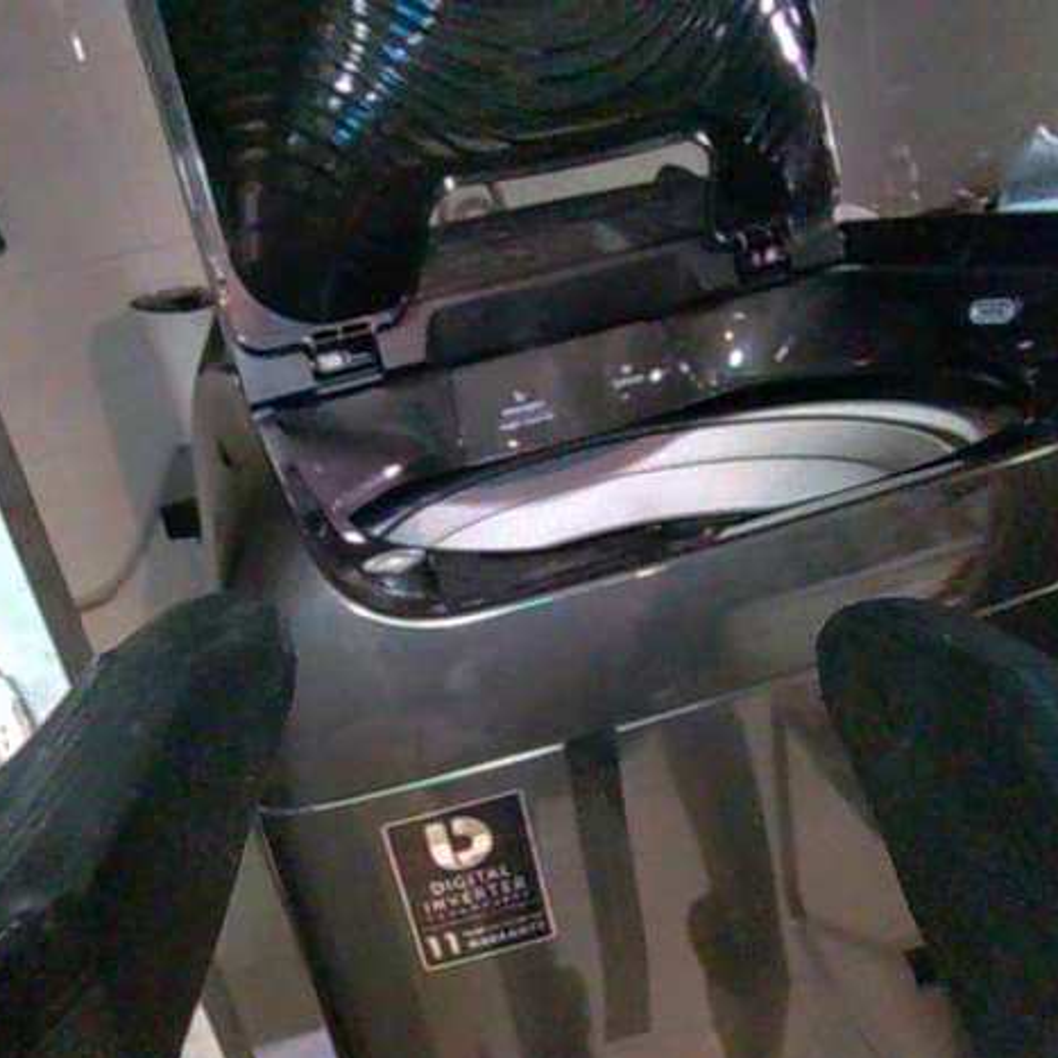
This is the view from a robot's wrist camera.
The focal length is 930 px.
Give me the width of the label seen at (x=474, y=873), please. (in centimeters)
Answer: 4.9
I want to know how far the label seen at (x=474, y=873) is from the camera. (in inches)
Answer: 13.1
